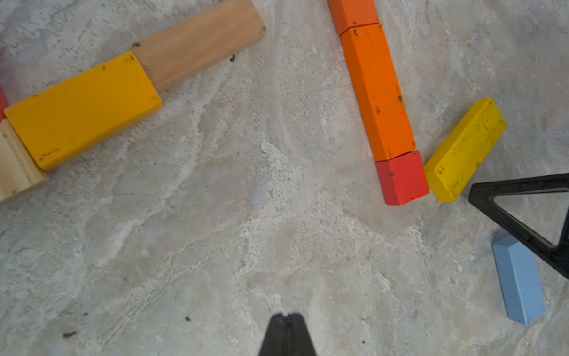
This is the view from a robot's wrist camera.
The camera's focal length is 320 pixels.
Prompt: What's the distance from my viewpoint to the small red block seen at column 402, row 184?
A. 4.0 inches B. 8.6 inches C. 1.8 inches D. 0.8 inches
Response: B. 8.6 inches

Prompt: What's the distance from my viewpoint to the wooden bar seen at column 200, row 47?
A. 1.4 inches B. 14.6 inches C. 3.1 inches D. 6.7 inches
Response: D. 6.7 inches

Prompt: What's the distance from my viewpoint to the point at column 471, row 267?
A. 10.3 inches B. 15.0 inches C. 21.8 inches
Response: A. 10.3 inches

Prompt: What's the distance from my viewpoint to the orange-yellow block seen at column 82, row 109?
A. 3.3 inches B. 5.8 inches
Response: B. 5.8 inches

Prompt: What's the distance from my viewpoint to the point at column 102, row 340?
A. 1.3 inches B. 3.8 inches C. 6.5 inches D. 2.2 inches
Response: C. 6.5 inches

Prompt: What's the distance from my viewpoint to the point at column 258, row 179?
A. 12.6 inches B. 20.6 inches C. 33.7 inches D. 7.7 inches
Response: D. 7.7 inches

